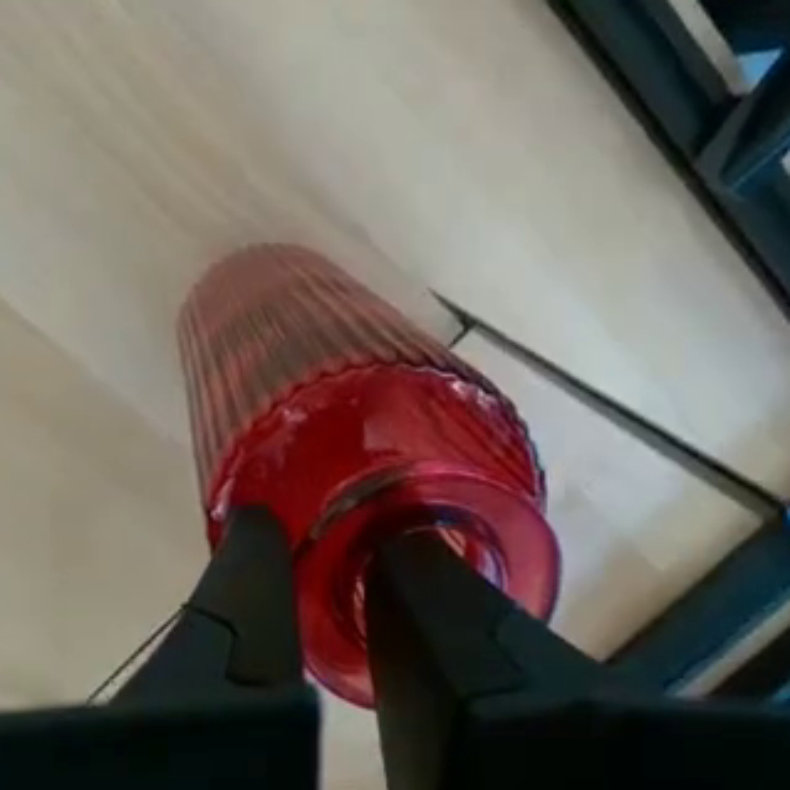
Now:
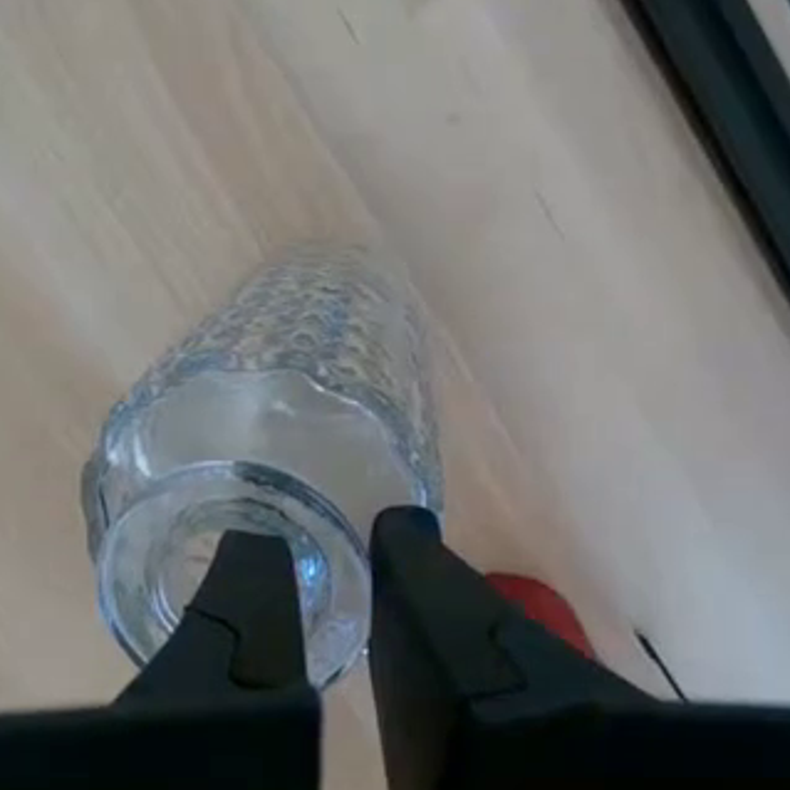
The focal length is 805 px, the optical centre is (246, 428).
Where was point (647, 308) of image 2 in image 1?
out of view
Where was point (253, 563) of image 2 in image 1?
on the gripper
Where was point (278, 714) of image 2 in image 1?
on the gripper
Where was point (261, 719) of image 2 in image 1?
on the gripper
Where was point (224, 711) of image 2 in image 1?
on the gripper
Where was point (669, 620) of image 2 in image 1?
[421, 256]
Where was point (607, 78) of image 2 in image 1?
out of view
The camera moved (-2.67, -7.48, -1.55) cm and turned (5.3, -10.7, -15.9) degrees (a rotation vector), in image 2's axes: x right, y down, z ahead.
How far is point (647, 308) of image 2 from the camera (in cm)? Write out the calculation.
In image 1: out of view, so can't triangulate
Depth by eye ≈ 25.3 cm
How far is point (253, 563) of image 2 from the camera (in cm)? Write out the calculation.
In image 1: it moves with the camera, so can't triangulate
Depth by eye ≈ 9.0 cm
